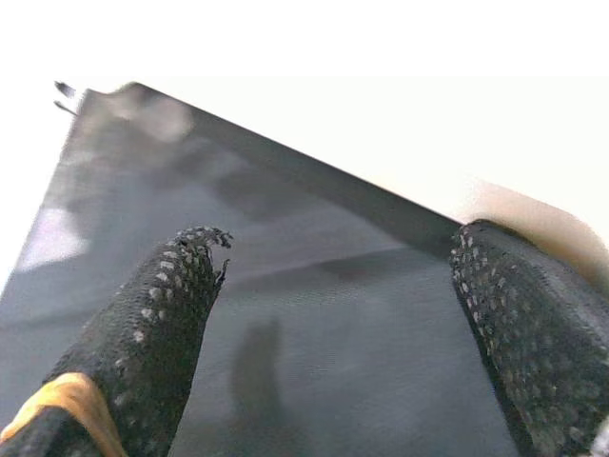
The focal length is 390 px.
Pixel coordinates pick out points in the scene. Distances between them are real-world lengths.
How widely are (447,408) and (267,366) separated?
0.177 ft

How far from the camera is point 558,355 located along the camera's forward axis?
0.201 ft

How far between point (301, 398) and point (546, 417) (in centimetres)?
6.8

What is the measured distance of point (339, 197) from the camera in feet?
0.451

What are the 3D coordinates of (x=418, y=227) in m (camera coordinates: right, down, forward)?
(0.036, 0.001, 0.119)

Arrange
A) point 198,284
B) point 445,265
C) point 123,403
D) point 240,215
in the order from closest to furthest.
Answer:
point 123,403 < point 198,284 < point 445,265 < point 240,215

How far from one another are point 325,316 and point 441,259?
0.040m

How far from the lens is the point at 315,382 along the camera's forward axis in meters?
0.114

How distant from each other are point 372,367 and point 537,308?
51 millimetres

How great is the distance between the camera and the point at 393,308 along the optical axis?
0.372ft

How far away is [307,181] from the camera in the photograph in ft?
0.491

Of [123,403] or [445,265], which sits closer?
[123,403]

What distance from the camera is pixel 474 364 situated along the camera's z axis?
95mm

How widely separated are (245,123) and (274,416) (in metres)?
0.121

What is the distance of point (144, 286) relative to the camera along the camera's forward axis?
0.222ft

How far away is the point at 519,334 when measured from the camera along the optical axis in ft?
0.233

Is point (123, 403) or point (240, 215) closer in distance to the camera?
point (123, 403)

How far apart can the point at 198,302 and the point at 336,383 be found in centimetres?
5.3

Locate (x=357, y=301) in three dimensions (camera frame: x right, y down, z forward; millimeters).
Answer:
(17, 24, 122)

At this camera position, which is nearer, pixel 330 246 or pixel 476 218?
pixel 476 218

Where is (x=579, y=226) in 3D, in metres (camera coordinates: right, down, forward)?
(0.056, 0.000, 0.077)

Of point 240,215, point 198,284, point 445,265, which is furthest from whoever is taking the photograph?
point 240,215

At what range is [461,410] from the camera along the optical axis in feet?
0.305
